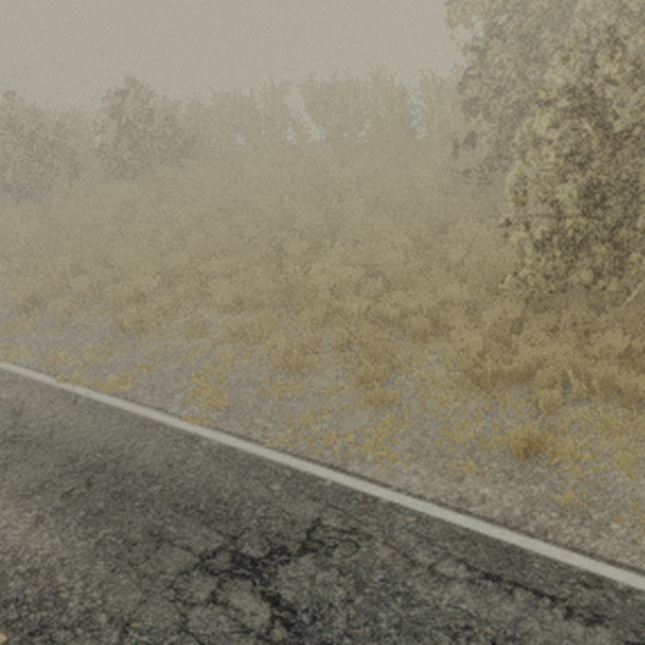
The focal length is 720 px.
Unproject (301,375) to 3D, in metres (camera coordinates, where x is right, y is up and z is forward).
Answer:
(-0.28, -0.88, 11.36)

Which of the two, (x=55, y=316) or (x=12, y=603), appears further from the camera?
(x=55, y=316)

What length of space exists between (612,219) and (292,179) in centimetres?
1282

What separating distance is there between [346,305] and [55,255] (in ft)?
30.6

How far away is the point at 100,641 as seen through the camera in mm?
6839

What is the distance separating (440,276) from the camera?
1286 cm

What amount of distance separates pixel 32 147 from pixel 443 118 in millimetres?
12976

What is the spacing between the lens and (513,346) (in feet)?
34.3

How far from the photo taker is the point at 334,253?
14785mm

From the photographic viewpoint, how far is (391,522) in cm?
755

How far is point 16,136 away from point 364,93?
11.0m

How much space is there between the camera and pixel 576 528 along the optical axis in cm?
701

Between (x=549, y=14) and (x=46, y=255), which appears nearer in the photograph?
(x=549, y=14)

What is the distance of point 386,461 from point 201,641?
10.7 feet

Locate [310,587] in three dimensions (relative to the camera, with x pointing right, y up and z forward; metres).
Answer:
(-0.12, -2.63, 6.87)

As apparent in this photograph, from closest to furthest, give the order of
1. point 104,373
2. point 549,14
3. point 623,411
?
point 623,411 < point 104,373 < point 549,14

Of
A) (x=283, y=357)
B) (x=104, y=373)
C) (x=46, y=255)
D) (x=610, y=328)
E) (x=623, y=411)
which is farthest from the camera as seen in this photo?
(x=46, y=255)

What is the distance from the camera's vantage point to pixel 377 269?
14.3 metres

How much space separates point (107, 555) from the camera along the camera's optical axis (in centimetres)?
802

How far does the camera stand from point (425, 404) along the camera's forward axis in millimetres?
9636
